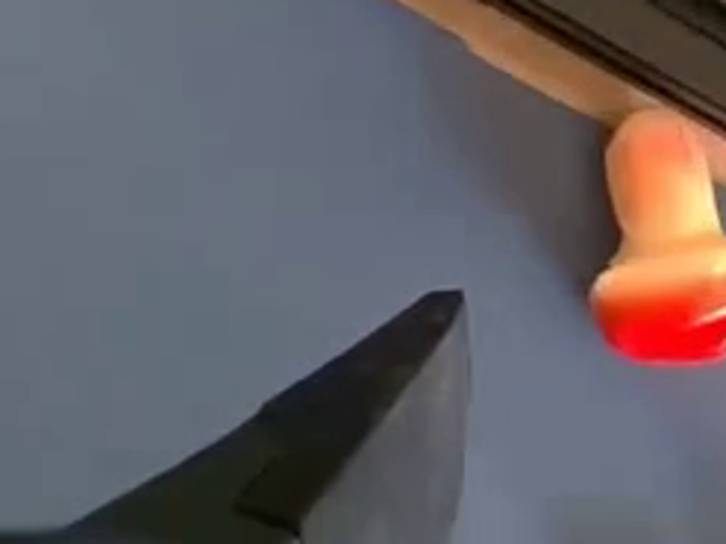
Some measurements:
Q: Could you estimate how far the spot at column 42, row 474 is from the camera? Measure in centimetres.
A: ~14.9 centimeters
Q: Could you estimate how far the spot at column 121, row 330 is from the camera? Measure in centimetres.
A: ~14.6 centimeters
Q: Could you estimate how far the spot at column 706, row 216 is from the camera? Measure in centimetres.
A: ~13.4 centimeters
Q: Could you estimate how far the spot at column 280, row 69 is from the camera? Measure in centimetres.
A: ~14.0 centimeters
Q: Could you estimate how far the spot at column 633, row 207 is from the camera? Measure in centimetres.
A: ~13.7 centimeters
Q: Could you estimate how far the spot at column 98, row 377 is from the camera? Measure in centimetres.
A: ~14.7 centimeters
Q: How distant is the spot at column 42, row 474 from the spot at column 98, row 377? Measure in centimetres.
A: ~1.6 centimeters
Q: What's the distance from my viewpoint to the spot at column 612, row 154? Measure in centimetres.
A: ~13.9 centimeters
